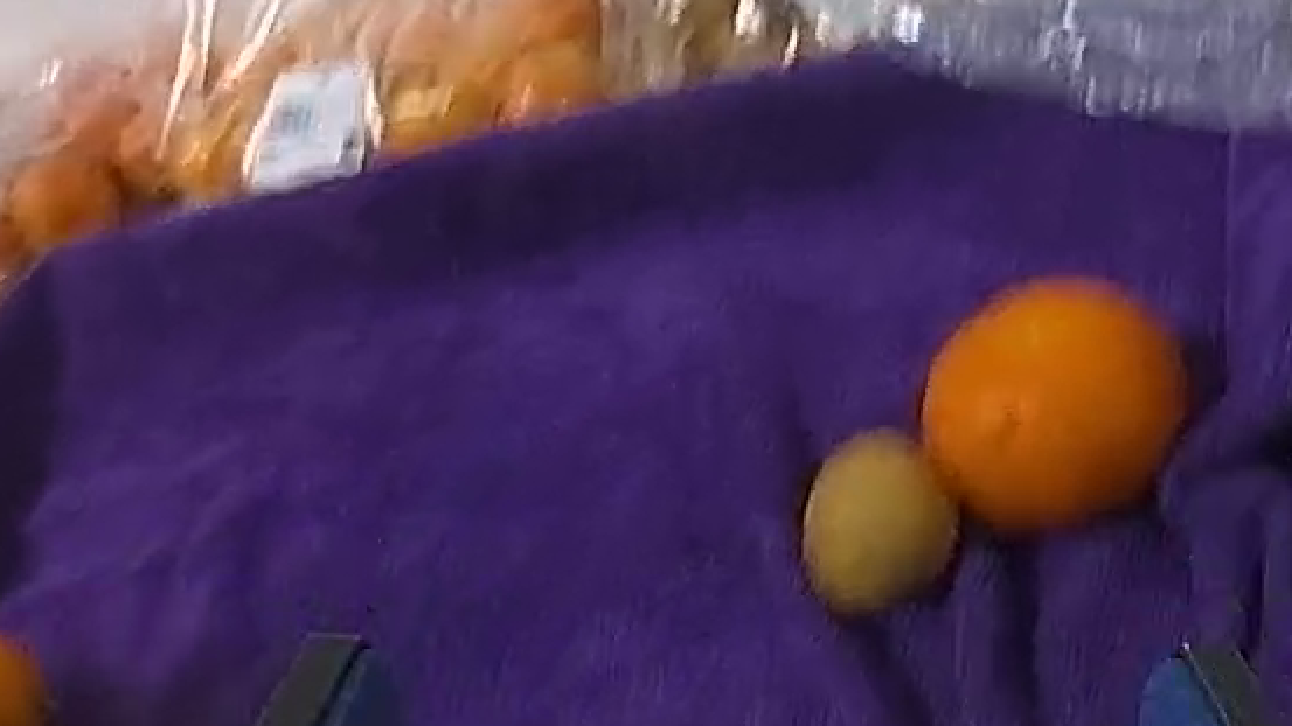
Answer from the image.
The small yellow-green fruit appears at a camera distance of 21.1 centimeters.
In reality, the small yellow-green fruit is 2.4 centimeters wide.
